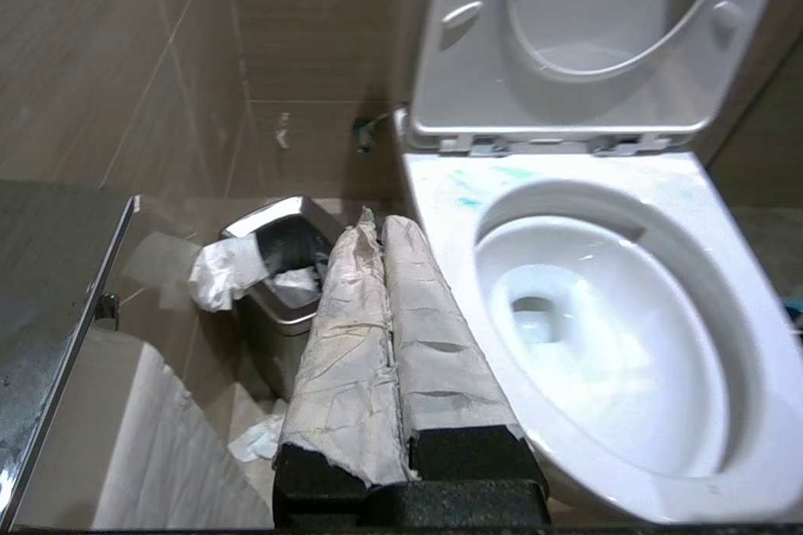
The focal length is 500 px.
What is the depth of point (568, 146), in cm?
68.4
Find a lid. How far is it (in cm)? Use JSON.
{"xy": [585, 65], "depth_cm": 62.2}
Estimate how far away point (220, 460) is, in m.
0.419
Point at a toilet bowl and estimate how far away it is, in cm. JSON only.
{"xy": [619, 302], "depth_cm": 69.1}
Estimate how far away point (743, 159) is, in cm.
103.5
